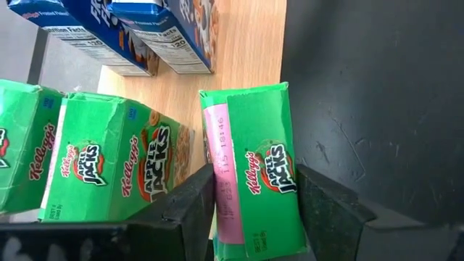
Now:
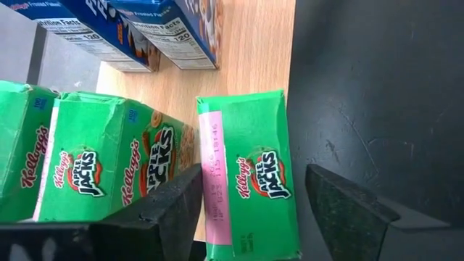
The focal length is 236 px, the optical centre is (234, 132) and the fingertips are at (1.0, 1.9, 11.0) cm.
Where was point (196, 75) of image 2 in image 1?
[193, 79]
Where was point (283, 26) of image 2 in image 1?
[274, 34]
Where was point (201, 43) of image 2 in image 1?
[196, 50]
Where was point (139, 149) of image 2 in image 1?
[138, 145]
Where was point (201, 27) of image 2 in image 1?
[197, 34]
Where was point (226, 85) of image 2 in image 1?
[221, 88]
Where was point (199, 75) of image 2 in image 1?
[195, 79]
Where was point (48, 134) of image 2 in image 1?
[55, 130]
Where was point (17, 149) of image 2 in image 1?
[27, 144]
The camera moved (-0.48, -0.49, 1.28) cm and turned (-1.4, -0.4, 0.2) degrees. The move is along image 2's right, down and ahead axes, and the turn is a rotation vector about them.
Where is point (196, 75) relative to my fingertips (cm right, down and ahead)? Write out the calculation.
Match in image 1: (193, 79)
Lens distortion: small
Without the rotation = (193, 79) rotated by (1.4, 0.4, -0.2) degrees = (194, 73)
Disparity in x = 194 - 196 = -2 px, too small to triangulate
Depth by eye ≈ 23.6 cm
Right of the camera = (x - centre x) × depth / focal length = (196 - 234) × 23.6 / 236 = -3.8 cm
Down from the camera = (y - centre y) × depth / focal length = (75 - 132) × 23.6 / 236 = -5.7 cm
From the fingertips = (right, down, depth) - fingertips = (-3.8, -5.7, 23.6) - (1.0, 1.9, 11.0) = (-4.8, -7.6, 12.6) cm
Between the fingers? no
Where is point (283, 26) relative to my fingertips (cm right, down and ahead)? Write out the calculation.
Match in image 1: (274, 34)
Lens distortion: small
Without the rotation = (274, 34) rotated by (1.4, 0.4, -0.2) degrees = (276, 27)
Disparity in x = 276 - 283 = -7 px, too small to triangulate
Depth by eye ≈ 23.1 cm
Right of the camera ≈ 4.9 cm
Down from the camera ≈ -10.5 cm
From the fingertips = (right, down, depth) - fingertips = (4.9, -10.5, 23.1) - (1.0, 1.9, 11.0) = (3.9, -12.4, 12.1) cm
Between the fingers? no
